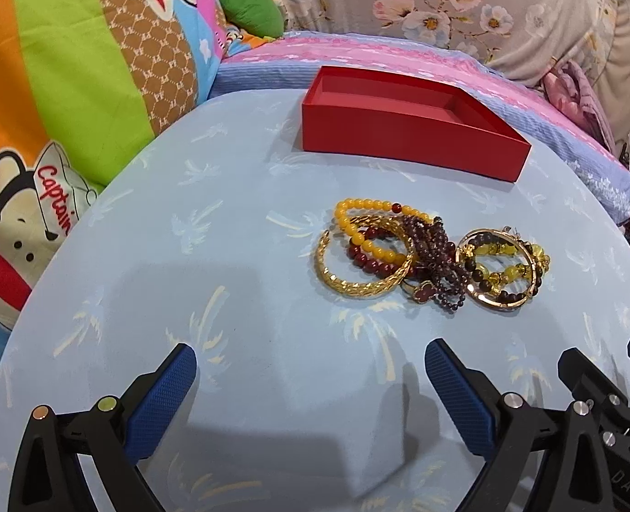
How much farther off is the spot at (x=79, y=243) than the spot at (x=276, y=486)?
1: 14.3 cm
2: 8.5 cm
2
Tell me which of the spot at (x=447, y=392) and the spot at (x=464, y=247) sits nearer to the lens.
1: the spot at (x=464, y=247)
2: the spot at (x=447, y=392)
2
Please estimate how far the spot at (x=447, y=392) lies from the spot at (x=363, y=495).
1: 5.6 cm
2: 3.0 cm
1
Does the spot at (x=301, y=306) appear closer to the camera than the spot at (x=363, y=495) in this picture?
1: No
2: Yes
1
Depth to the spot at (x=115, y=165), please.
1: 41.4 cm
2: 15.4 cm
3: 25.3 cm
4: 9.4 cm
3
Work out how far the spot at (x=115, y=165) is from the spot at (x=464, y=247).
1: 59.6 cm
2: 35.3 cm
2
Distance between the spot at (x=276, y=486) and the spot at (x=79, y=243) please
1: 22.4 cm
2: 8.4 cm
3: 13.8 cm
1
